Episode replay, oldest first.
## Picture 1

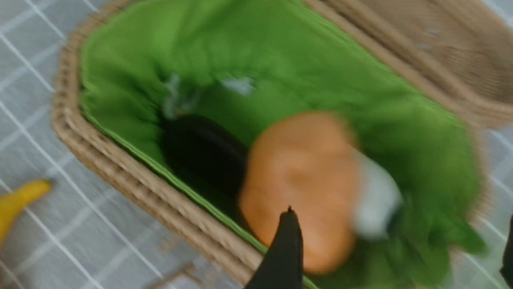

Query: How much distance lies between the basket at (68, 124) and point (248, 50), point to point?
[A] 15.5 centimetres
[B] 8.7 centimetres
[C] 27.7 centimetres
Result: [A]
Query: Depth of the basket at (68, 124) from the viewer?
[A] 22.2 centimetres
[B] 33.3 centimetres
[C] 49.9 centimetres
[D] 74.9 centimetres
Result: [A]
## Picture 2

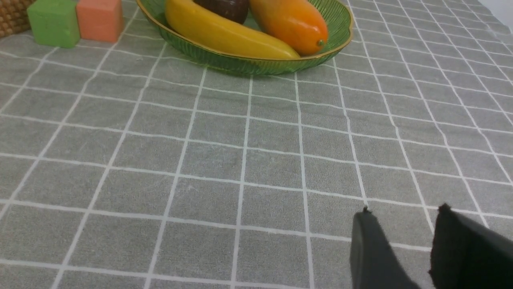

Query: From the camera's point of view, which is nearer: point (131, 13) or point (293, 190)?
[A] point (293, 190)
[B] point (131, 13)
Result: [A]
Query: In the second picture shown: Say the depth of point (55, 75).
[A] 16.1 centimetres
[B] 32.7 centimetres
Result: [B]
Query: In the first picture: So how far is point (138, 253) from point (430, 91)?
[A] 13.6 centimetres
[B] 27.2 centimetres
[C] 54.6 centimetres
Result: [B]
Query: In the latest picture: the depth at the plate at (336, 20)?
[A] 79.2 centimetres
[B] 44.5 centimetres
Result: [B]
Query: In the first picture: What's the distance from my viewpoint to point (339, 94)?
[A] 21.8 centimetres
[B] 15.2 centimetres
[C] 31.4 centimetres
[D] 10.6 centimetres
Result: [C]
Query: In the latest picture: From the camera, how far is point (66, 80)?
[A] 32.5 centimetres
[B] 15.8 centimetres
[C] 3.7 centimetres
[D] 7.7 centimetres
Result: [A]
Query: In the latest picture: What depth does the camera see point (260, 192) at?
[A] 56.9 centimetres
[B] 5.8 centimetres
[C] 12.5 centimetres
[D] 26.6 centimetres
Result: [D]
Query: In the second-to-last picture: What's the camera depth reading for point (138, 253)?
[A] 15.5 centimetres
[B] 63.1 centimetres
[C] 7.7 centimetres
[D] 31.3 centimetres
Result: [D]
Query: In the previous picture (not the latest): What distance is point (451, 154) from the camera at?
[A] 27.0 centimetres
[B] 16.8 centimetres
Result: [A]
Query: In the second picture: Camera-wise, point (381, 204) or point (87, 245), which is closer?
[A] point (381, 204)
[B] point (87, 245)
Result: [B]
